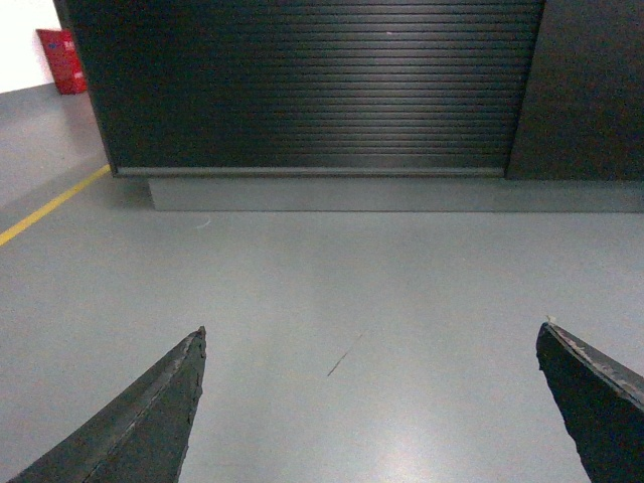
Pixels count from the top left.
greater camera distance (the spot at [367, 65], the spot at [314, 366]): The spot at [367, 65]
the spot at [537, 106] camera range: 1.191 metres
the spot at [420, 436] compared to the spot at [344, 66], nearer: The spot at [420, 436]
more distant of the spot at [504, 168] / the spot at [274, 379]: The spot at [504, 168]
